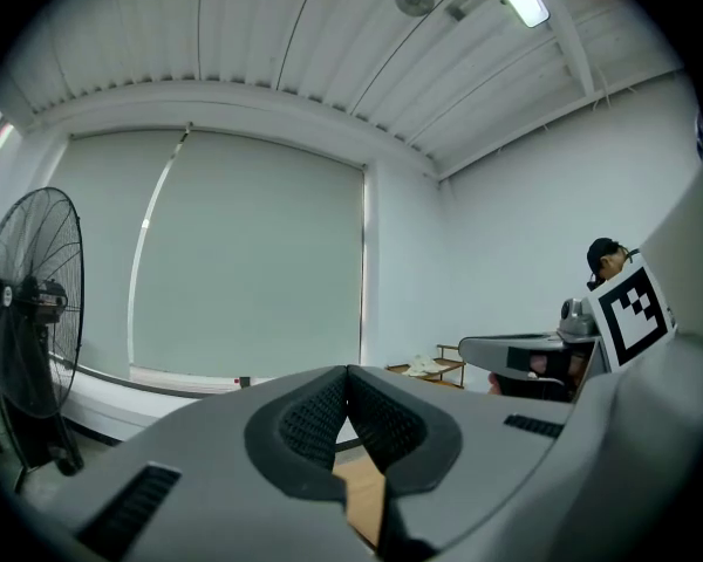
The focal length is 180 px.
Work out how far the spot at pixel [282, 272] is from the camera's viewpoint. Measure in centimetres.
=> about 142 centimetres
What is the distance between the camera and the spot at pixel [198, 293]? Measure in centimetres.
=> about 109 centimetres
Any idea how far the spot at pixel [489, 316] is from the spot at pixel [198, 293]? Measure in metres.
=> about 2.80 metres
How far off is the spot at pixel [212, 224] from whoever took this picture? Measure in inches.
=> about 47 inches
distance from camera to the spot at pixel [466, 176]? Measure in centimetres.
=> about 201 centimetres
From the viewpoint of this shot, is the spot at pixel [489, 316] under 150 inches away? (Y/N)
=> Y
